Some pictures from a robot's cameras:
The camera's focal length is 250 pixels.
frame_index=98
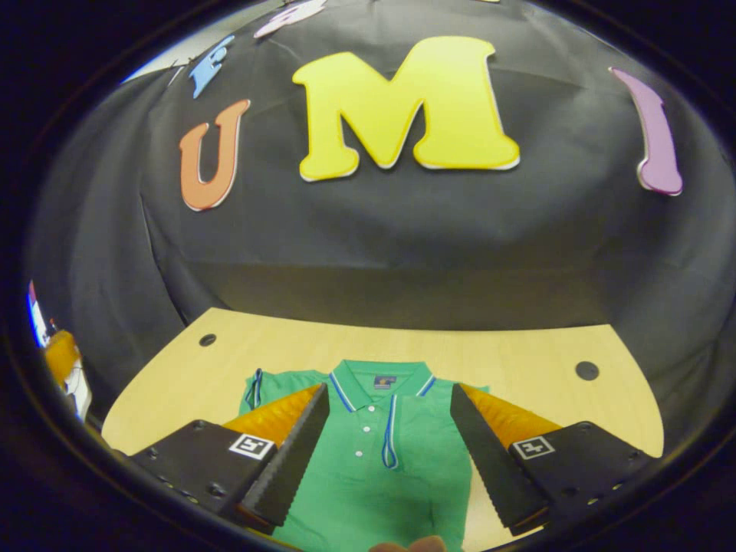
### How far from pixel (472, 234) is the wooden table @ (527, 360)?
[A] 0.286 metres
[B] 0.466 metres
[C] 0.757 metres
[A] 0.286 metres

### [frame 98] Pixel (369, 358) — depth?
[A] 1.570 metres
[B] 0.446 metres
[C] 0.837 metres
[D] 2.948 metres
[B] 0.446 metres

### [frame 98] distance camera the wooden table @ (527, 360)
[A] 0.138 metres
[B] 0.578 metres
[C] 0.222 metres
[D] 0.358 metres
[D] 0.358 metres

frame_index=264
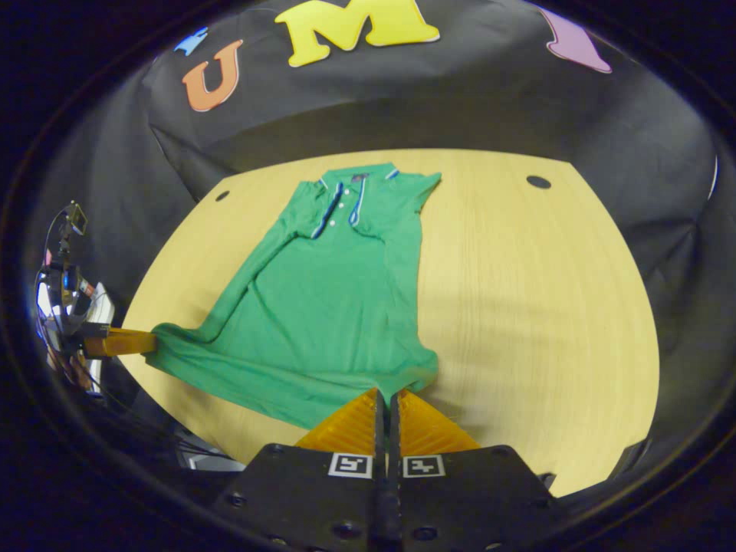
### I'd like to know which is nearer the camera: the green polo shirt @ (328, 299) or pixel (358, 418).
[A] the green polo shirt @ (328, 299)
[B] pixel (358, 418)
[B] pixel (358, 418)

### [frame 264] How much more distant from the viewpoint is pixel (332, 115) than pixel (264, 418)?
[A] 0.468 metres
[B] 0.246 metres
[B] 0.246 metres

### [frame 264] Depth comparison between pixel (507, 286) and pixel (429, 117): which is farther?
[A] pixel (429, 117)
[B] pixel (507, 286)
[A] pixel (429, 117)

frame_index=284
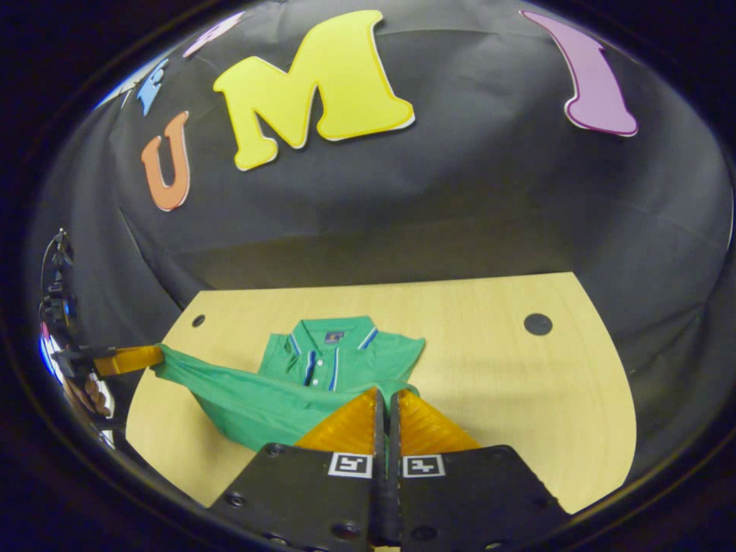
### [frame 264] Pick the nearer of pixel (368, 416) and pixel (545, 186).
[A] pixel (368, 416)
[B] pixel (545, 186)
[A] pixel (368, 416)

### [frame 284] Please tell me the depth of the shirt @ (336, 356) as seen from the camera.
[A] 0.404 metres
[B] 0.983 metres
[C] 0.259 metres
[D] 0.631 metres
[A] 0.404 metres

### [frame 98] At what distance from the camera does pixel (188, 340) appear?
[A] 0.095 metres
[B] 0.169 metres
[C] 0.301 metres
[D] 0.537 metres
[D] 0.537 metres

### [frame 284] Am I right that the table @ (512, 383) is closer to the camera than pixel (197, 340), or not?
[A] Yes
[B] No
[A] Yes

